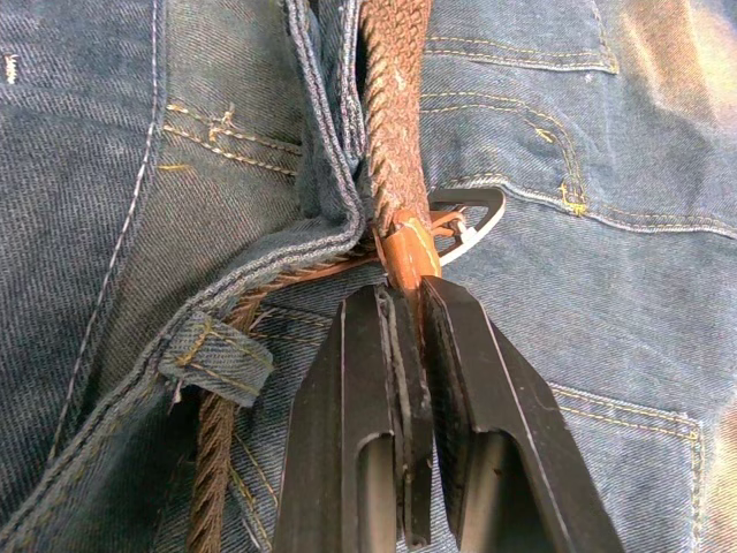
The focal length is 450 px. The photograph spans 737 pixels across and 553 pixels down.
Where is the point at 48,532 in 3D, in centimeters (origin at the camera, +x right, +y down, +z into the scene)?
(-5.4, 4.4, 7.7)

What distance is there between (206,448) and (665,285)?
205 mm

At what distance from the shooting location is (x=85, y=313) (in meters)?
0.099

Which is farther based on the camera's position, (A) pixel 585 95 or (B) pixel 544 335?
(A) pixel 585 95

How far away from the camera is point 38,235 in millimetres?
99

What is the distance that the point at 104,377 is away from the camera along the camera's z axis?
9.6 cm

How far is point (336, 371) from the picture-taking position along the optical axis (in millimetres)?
67

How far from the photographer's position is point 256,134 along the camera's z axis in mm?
132

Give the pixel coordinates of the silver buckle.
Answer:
(472, 220)

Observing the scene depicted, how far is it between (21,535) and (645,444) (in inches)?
7.61

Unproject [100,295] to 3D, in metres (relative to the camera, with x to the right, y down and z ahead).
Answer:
(-0.060, 0.005, 0.101)

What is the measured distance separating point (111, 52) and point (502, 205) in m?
0.118

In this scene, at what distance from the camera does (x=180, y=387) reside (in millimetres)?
91

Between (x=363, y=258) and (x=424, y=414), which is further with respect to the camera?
(x=363, y=258)

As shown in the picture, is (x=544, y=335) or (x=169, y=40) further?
(x=544, y=335)

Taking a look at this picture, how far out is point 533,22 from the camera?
0.729ft

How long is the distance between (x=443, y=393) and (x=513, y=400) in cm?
1.1

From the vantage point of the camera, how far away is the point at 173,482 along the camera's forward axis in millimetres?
96
